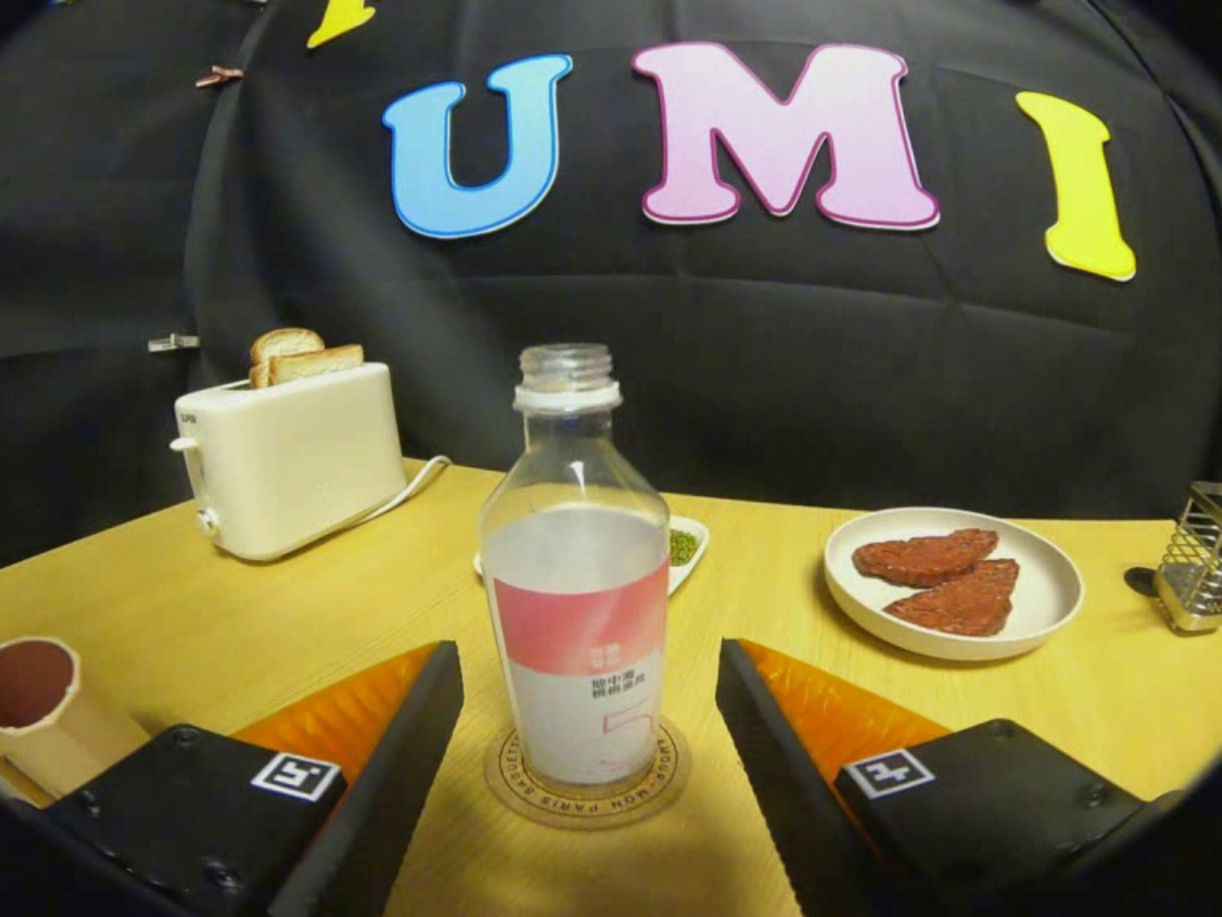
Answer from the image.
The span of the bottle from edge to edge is 5.1 cm.
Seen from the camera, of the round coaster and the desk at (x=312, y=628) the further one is the desk.
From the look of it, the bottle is 12.3 cm from the camera.
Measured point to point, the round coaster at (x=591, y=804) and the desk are 25.5 cm apart.
